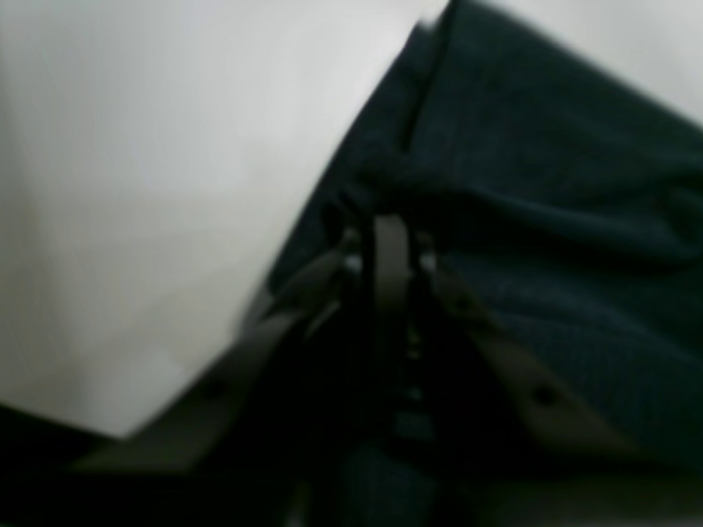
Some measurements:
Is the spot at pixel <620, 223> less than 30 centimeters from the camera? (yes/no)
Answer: Yes
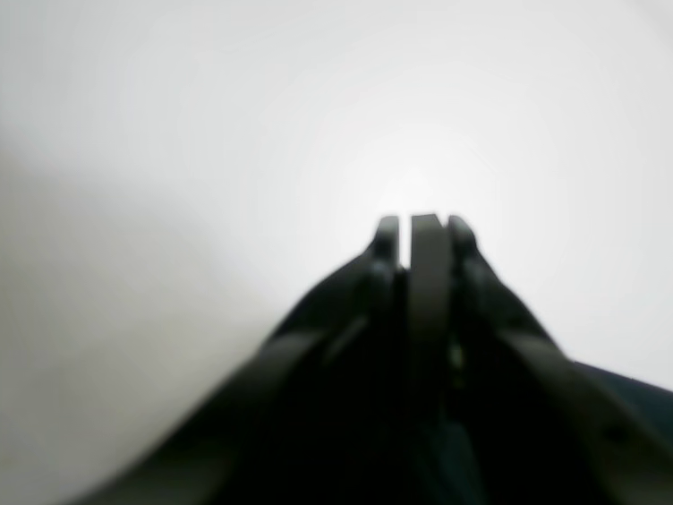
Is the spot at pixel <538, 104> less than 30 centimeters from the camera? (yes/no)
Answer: Yes
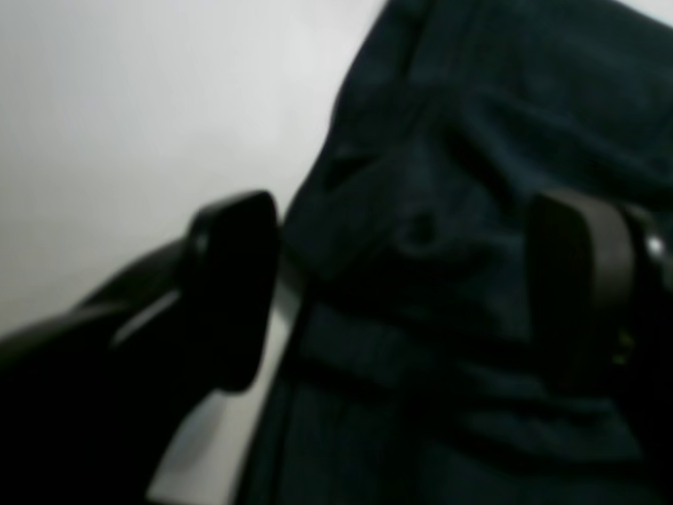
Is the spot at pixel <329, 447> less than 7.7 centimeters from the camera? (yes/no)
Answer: No
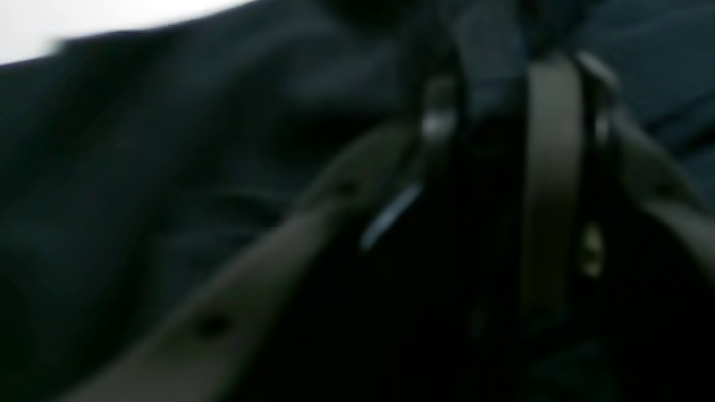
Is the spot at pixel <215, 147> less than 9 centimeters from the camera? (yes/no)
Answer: No
